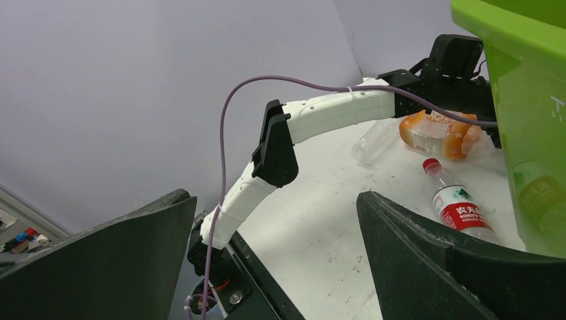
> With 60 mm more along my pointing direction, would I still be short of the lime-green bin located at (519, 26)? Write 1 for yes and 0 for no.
1
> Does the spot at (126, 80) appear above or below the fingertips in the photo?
above
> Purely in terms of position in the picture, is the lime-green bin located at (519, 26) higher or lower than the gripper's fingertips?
higher
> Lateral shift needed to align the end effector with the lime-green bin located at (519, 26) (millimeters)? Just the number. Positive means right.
167
